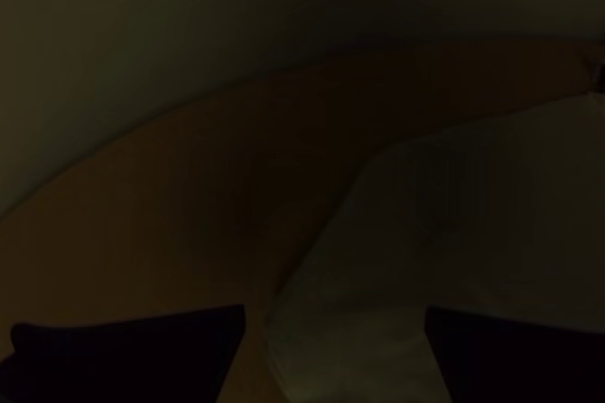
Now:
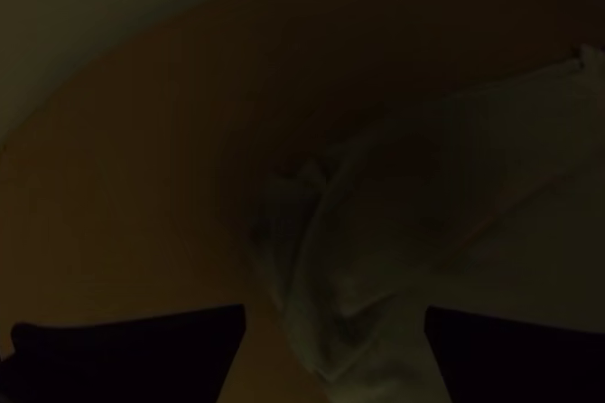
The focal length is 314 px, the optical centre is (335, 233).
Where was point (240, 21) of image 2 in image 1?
[337, 136]
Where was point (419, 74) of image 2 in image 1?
[583, 309]
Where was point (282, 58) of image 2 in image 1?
[426, 272]
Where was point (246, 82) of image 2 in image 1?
[371, 327]
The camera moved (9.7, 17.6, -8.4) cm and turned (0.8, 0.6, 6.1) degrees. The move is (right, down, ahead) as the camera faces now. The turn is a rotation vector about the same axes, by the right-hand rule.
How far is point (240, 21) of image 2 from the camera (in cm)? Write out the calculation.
Same point in image 1: (337, 136)
Lens distortion: too large to triangulate
Estimated depth: about 27.5 cm
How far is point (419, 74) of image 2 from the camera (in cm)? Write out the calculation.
Same point in image 1: (583, 309)
Lens distortion: too large to triangulate
Estimated depth: about 24.4 cm
